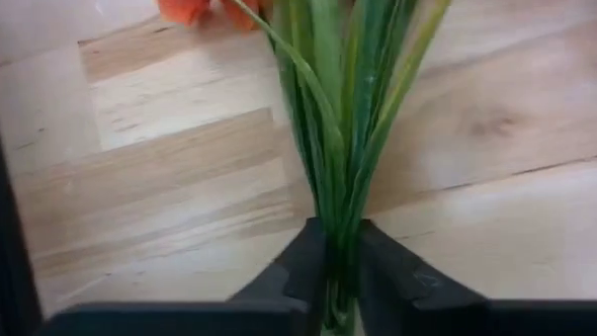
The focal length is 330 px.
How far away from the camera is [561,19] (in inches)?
3.73

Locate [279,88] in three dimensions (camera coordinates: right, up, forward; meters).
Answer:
(-0.006, 0.027, 0.113)

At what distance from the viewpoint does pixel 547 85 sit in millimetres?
96

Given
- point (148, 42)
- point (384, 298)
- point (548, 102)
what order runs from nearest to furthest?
point (384, 298)
point (548, 102)
point (148, 42)

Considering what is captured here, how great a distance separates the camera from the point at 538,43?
9.6 cm

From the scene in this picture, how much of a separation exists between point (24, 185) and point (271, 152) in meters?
0.106

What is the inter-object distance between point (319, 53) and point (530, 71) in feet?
0.211

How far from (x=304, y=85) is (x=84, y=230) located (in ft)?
0.344

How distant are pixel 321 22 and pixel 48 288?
0.150 metres

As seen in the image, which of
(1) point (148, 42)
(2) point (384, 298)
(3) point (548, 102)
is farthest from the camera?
(1) point (148, 42)

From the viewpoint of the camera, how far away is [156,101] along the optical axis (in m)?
0.123

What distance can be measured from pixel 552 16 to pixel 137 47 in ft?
0.453

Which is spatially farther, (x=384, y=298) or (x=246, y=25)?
(x=246, y=25)

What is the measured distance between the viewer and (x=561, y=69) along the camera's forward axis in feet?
0.312

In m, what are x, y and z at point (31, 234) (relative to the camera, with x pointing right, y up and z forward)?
(-0.110, -0.027, 0.137)

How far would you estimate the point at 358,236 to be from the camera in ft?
0.300

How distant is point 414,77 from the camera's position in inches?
4.08

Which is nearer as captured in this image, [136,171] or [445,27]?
[445,27]

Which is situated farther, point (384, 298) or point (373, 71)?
point (373, 71)

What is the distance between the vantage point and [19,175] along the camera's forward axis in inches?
5.37

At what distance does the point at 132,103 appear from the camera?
0.409ft

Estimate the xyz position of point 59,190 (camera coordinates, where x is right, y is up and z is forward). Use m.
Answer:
(-0.096, -0.009, 0.133)

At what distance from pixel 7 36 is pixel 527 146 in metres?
0.195
